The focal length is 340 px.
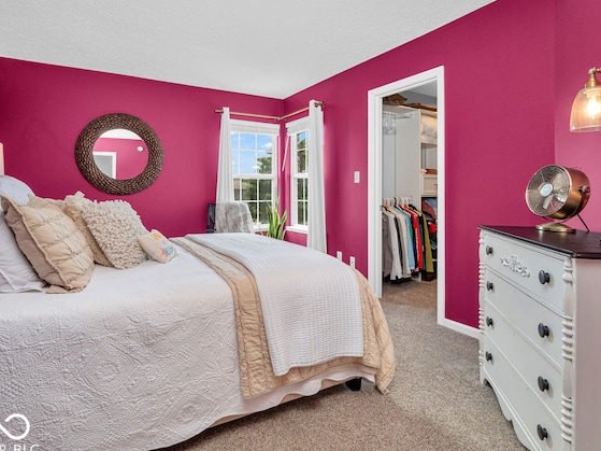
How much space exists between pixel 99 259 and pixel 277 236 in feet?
9.52

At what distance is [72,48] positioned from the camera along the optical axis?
9.83 ft

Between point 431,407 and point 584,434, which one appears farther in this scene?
point 431,407

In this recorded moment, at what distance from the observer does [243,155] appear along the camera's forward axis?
15.5ft

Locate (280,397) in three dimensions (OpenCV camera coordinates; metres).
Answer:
(-0.10, 0.80, 1.60)

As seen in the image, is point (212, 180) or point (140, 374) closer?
point (140, 374)

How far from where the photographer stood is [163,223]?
13.5 ft

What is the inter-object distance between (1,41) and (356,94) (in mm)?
3337

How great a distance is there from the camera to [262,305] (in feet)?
4.88

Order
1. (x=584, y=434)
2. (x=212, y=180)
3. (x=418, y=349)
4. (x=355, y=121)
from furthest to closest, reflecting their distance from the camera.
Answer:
(x=212, y=180)
(x=355, y=121)
(x=418, y=349)
(x=584, y=434)

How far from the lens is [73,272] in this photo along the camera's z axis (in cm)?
136

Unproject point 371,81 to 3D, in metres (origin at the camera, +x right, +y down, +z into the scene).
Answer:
(0.71, -1.47, 3.43)

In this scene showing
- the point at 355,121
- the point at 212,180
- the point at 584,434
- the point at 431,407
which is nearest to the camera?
the point at 584,434

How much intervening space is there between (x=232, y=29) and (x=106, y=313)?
8.17 ft

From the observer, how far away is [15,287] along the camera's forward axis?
1264 mm

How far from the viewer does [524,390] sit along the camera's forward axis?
1.45 meters

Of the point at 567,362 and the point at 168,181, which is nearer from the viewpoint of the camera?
the point at 567,362

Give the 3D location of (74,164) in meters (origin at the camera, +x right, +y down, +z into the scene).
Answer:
(-2.46, -0.67, 3.55)

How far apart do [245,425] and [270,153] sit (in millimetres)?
3883

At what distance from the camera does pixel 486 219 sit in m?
2.58

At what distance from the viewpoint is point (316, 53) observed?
10.7 ft

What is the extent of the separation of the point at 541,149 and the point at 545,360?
5.09 feet

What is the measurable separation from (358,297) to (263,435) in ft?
2.48
